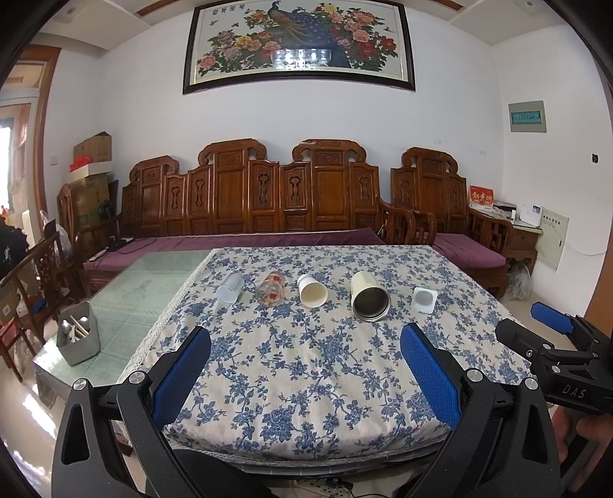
Given pixel (123, 341) and pixel (288, 70), the farther one from the lens is pixel (288, 70).
From pixel (288, 70) to pixel (173, 166) it is 3.7 ft.
The camera sees pixel (173, 166) at a depth of 5.0 ft.
Of pixel (350, 190) and pixel (334, 244), the lower depth value goes to pixel (334, 244).
Of pixel (394, 137) and pixel (409, 276), the more remote from the camera is pixel (394, 137).
